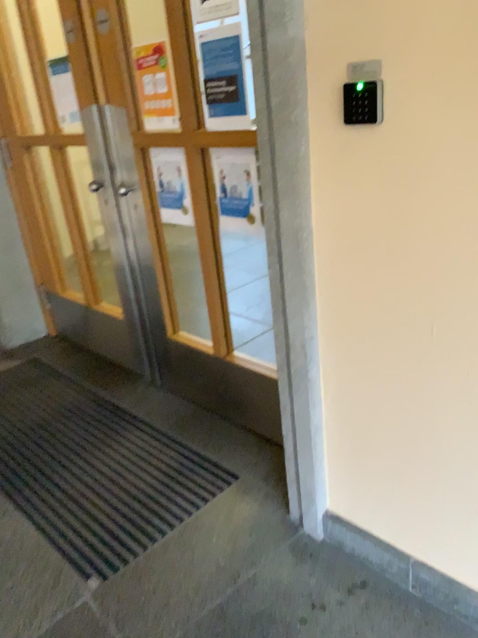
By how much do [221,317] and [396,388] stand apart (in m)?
0.96

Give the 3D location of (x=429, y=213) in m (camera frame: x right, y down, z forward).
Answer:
(0.40, -0.22, 1.14)

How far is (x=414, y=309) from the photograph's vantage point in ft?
4.08

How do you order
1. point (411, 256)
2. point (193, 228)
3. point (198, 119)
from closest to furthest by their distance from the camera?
point (411, 256), point (198, 119), point (193, 228)

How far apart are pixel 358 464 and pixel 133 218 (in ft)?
4.72

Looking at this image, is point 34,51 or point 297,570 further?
point 34,51

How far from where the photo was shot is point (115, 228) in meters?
2.43

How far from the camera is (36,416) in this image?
2.62 meters

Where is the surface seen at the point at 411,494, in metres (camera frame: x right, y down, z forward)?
(0.46, 0.47, 1.45)

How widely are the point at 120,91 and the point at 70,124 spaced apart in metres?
0.86

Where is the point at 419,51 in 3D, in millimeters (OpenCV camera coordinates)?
(347, -515, 1035)

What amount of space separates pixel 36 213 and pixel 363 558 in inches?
101

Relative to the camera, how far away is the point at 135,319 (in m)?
2.63

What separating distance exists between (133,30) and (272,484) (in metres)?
1.77

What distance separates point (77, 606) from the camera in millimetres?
1602

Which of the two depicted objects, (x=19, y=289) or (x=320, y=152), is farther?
(x=19, y=289)

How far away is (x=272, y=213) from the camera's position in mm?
1396

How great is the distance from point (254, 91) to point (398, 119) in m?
0.41

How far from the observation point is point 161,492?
2021mm

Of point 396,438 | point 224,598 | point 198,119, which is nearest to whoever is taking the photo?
point 396,438

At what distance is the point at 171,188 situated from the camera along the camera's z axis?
213 centimetres

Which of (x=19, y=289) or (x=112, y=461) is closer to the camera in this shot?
(x=112, y=461)

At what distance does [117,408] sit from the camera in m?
2.60
